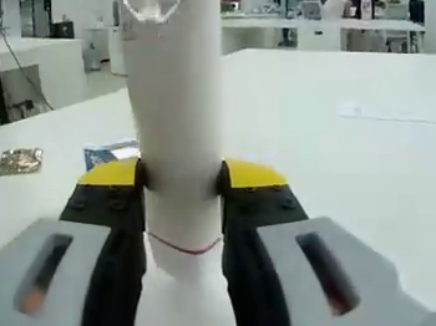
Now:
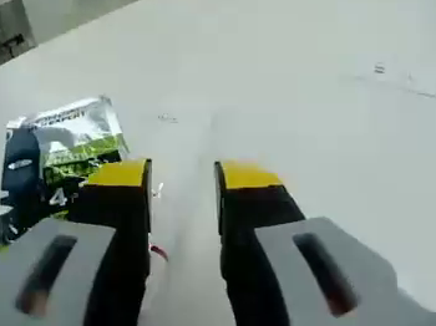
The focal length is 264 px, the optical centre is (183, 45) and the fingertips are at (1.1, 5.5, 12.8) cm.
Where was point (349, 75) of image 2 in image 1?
[338, 115]
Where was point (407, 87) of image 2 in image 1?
[388, 118]
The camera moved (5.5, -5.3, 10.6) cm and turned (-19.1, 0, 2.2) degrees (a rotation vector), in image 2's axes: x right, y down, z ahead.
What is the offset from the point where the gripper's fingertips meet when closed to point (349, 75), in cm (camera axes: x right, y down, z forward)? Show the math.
Same point in image 1: (338, 115)
Lens distortion: too large to triangulate
Estimated depth ≈ 24.6 cm
Right of the camera ≈ 18.1 cm
Down from the camera ≈ 3.2 cm
From the fingertips = (right, down, depth) - fingertips = (18.1, 3.2, 24.6) - (1.1, 5.5, 12.8) = (17.0, -2.3, 11.8) cm
Would the fingertips close on that exact spot? no
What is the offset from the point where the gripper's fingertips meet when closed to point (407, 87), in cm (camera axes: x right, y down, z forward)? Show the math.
Same point in image 1: (388, 118)
Lens distortion: too large to triangulate
Estimated depth ≈ 20.4 cm
Right of the camera ≈ 24.1 cm
Down from the camera ≈ 4.5 cm
From the fingertips = (right, down, depth) - fingertips = (24.1, 4.5, 20.4) - (1.1, 5.5, 12.8) = (23.0, -1.0, 7.6) cm
Would the fingertips close on that exact spot? no
